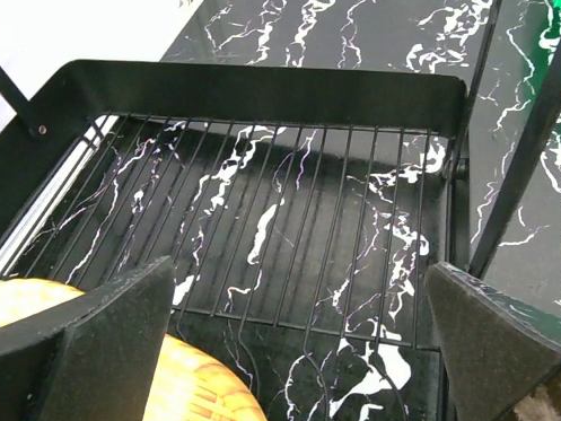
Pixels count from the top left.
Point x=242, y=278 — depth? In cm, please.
26.7 centimetres
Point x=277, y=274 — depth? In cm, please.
26.6 centimetres
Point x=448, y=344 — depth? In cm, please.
12.7 centimetres
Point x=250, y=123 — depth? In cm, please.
33.1 centimetres
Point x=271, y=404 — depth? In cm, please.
22.3 centimetres
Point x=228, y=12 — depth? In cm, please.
44.0 centimetres
